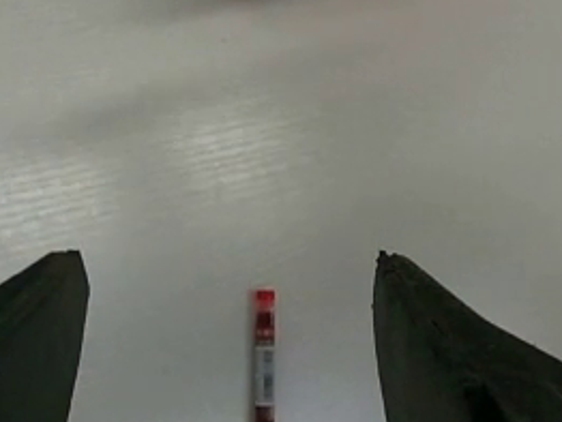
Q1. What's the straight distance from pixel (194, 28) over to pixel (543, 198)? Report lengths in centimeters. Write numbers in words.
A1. Twenty-seven centimetres.

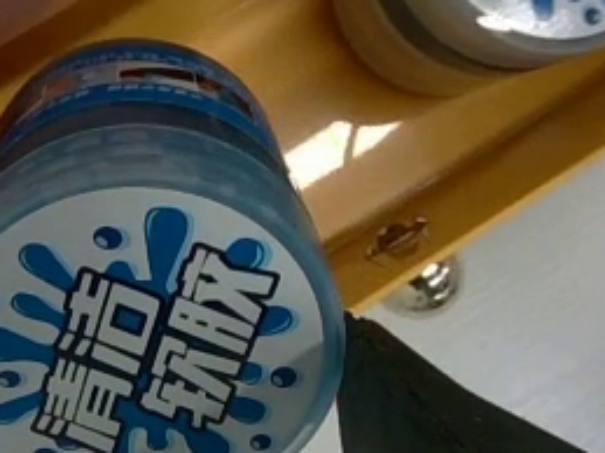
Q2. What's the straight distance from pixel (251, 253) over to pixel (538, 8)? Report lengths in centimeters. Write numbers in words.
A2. Ten centimetres.

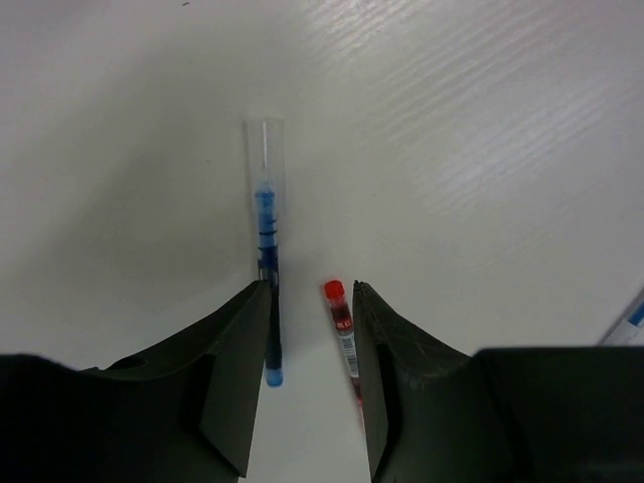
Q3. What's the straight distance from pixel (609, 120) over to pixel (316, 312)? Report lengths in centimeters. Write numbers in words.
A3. Seventeen centimetres.

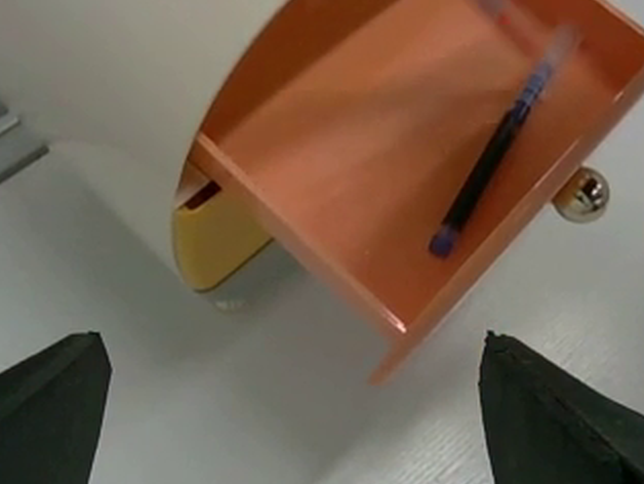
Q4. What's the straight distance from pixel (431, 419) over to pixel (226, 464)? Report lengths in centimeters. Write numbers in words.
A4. Twelve centimetres.

